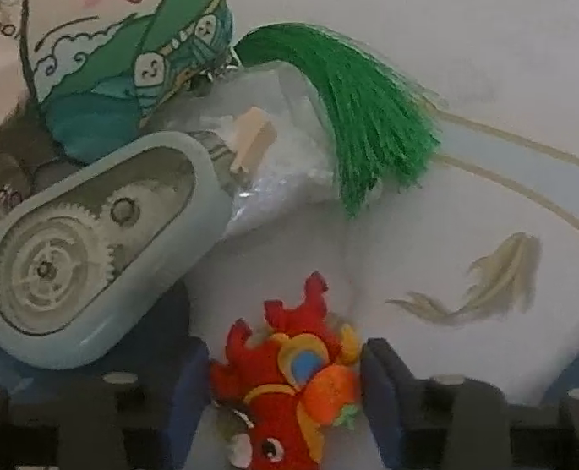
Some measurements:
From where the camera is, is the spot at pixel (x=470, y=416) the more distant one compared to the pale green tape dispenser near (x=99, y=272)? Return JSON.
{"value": false}
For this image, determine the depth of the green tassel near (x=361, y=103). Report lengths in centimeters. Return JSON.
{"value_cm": 18.5}
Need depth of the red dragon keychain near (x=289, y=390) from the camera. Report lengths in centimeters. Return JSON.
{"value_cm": 13.7}
